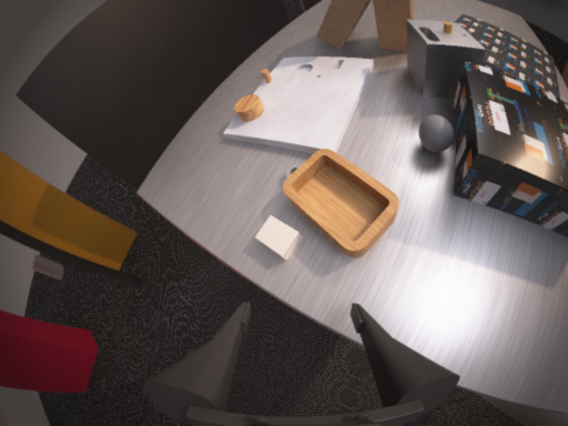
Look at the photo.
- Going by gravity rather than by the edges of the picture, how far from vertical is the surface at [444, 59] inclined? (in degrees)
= 0
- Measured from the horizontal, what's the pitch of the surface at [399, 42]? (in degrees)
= 90
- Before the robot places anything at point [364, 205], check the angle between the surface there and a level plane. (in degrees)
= 0
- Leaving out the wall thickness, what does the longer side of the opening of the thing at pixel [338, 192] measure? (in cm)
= 7.1
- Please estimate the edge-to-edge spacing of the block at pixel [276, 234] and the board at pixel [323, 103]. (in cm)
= 7.8
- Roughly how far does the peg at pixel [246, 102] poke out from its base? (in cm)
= 1.7
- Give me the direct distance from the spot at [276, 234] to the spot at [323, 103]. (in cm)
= 15.7
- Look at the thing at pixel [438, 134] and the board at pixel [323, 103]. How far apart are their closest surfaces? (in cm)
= 7.4
